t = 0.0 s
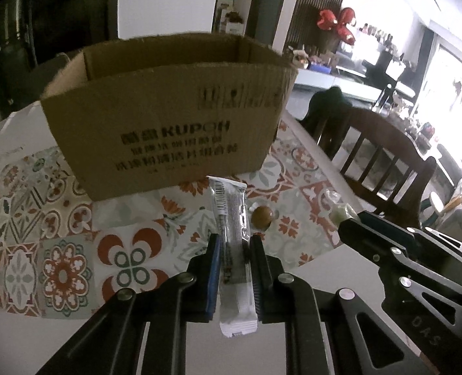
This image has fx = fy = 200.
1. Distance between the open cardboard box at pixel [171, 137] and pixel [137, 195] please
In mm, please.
Best guess: 95 mm.
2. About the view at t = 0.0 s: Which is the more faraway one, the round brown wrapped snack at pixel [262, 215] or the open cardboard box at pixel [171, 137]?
the round brown wrapped snack
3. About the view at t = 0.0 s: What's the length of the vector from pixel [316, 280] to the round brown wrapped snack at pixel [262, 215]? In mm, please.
About 99 mm, straight-line.
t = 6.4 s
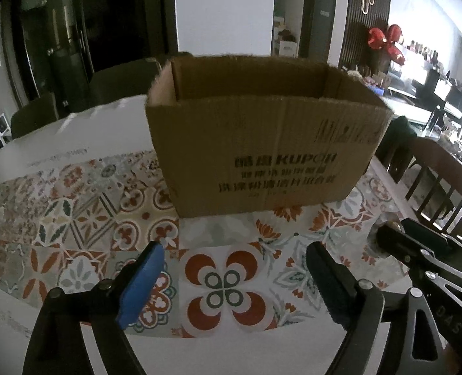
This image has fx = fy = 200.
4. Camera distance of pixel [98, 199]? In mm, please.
Maybe 261 mm.
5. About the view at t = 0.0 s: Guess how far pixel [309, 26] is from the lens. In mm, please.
The camera is 1689 mm from pixel [309, 26].
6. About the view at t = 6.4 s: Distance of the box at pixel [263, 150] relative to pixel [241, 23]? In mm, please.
approx 1238 mm
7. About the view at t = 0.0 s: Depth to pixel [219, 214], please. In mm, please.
The camera is 131 mm from pixel [219, 214].
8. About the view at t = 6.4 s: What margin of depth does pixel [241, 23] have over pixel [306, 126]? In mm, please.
About 776 mm.
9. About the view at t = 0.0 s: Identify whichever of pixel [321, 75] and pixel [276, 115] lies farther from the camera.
Pixel [321, 75], by depth.
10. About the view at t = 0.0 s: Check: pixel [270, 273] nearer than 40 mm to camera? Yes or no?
No.
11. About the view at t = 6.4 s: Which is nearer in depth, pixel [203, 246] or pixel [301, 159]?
pixel [301, 159]
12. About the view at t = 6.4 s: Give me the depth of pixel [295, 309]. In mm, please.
The depth is 166 mm.
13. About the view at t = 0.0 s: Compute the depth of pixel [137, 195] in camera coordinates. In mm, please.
Estimated at 226 mm.
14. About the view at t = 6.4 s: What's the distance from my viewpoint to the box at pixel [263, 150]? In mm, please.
167 mm or so.
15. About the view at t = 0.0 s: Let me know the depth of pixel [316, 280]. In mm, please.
It's roughly 192 mm from the lens.
